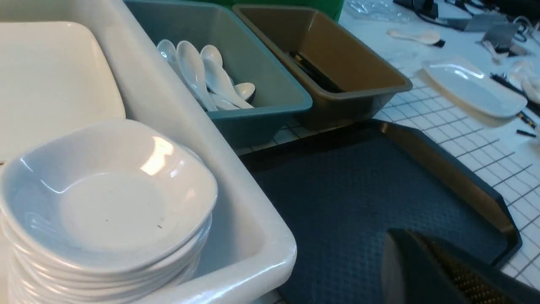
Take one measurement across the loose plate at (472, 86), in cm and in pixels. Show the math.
Physical span ≈ 23.7 cm
Edge pixels: (430, 60), (515, 114)
Apparent span = sqrt((515 - 430)^2 + (114 - 60)^2) = 101 px
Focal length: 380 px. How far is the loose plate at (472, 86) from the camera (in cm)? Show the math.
Distance = focal length * physical span / apparent span = 380 * 23.7 / 101 = 89.2 cm
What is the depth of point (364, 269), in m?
0.440
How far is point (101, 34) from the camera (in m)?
0.486
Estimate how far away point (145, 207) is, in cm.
28.4
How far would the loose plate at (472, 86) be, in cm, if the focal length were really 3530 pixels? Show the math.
Distance = focal length * physical span / apparent span = 3530 * 23.7 / 101 = 828.3 cm
